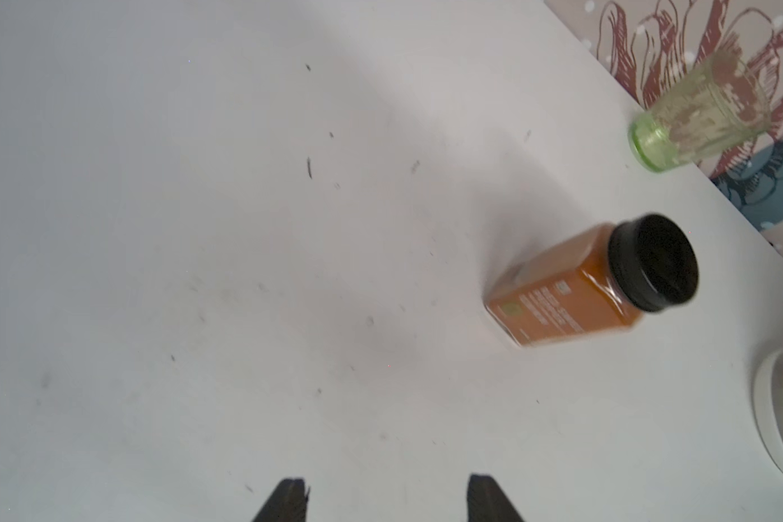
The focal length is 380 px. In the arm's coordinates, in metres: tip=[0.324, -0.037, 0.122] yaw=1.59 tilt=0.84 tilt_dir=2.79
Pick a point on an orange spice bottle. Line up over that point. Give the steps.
Orange spice bottle: pixel (621, 272)
Where the gripper would land: (307, 445)
Gap right in the picture ≈ 0.120 m
Gap up in the picture ≈ 0.073 m
Picture right, in the arm's axes = (cos(yaw), sin(yaw)) = (cos(1.59), sin(1.59)) = (-0.019, 1.000)
Picture up, in the arm's axes = (-sin(yaw), cos(yaw)) = (-1.000, -0.019)
Move = gap right × picture right + gap up × picture up = 0.120 × (-0.019, 1.000) + 0.073 × (-1.000, -0.019) = (-0.075, 0.119) m
Goal = tip + move = (0.324, -0.037) + (-0.075, 0.119) = (0.249, 0.082) m
Length of the move = √((-0.075)² + 0.119²) = 0.141 m
Already lined up (within 0.02 m)? 0.141 ≥ 0.02, so no
